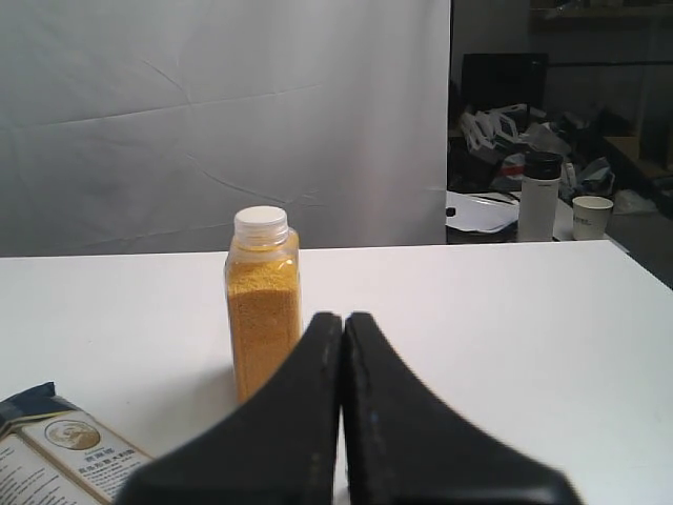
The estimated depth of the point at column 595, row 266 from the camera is 654 mm.
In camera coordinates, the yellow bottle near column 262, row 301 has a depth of 374 mm.
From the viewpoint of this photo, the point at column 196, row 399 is 441 mm away.
